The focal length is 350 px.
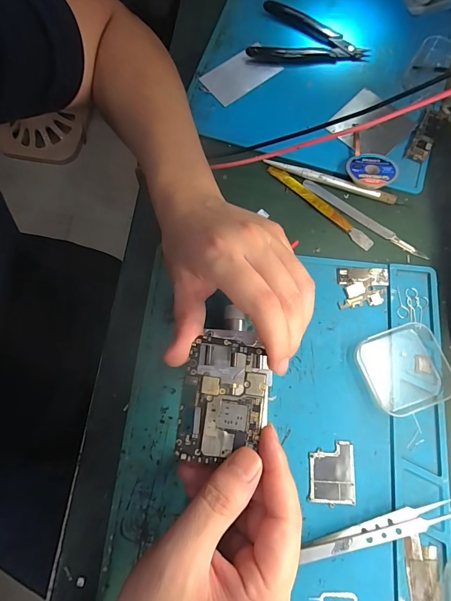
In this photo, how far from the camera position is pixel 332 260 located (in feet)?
1.023

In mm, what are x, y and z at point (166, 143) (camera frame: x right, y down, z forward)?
(-48, -127, 279)

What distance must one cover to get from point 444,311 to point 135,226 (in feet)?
0.950

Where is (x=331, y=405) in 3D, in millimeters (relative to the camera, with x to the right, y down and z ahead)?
(85, 84, 277)

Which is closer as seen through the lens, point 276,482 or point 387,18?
point 276,482

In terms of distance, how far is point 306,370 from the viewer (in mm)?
286

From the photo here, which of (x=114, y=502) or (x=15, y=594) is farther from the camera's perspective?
(x=15, y=594)

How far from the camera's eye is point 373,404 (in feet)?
0.908

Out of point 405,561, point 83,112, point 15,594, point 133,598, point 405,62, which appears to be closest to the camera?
point 133,598

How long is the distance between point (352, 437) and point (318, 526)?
69 mm

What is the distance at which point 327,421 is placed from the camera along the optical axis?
27.4cm

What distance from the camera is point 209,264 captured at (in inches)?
8.01

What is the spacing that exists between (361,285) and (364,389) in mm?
89

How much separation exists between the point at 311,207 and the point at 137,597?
306 mm

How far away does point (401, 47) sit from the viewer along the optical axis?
1.207ft

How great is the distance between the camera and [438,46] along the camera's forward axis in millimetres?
359

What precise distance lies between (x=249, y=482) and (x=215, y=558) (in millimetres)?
39

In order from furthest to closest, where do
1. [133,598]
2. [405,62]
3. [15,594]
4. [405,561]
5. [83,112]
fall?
1. [83,112]
2. [15,594]
3. [405,62]
4. [405,561]
5. [133,598]

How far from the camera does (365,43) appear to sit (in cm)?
37.2

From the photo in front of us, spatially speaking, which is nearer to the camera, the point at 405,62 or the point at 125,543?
the point at 125,543

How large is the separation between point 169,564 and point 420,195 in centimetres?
35.0

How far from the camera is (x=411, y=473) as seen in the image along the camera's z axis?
10.30 inches

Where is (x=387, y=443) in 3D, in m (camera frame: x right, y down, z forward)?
(0.126, 0.111, 0.269)
